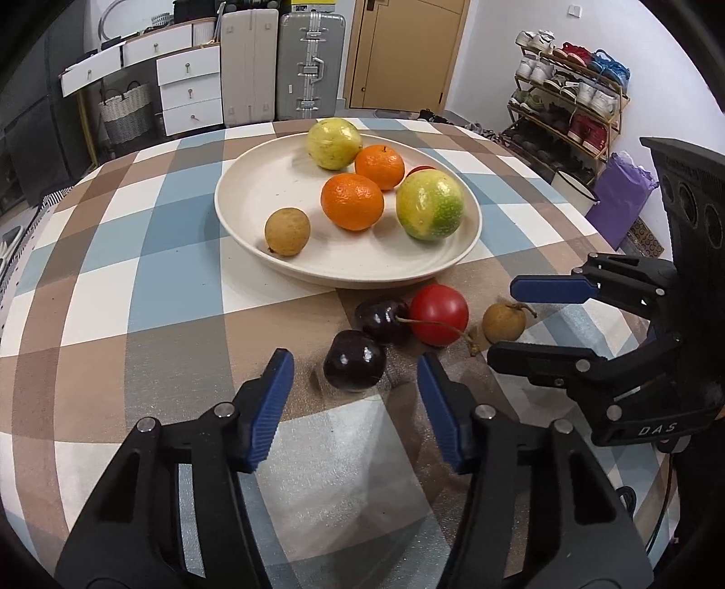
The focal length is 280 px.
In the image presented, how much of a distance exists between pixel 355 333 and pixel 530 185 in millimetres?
466

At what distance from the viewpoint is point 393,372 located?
17.2cm

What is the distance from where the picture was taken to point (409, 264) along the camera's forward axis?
9.06 inches

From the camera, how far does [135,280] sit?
0.185m

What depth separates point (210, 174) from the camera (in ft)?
0.959

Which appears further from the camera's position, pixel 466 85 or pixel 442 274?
pixel 466 85

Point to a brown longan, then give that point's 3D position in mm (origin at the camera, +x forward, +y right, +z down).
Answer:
(504, 323), at (176, 106, 27)

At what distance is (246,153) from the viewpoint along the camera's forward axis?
26.2cm

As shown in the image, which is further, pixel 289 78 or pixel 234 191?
pixel 289 78

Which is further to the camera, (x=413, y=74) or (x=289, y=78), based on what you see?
(x=413, y=74)

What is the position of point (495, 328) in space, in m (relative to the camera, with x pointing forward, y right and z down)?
(0.180, 0.101, 0.031)

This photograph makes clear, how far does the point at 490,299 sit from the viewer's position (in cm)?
22.2

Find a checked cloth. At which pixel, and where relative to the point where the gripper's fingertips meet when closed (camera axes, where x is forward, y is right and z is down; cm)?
(159, 281), offset (5.8, -16.0, -3.7)

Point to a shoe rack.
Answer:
[567, 104]

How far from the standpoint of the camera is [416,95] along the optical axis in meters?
2.330

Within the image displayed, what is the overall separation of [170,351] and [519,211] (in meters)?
0.424

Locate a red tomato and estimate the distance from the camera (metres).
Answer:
[438,314], 0.165 metres

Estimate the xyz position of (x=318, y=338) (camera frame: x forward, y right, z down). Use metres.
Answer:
(0.181, -0.024, 0.035)

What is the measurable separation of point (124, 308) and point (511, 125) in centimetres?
251.1

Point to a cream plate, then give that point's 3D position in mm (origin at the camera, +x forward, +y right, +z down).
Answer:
(254, 181), at (269, -106, -109)

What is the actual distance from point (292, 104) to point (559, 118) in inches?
73.86

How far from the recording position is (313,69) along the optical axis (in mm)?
1371
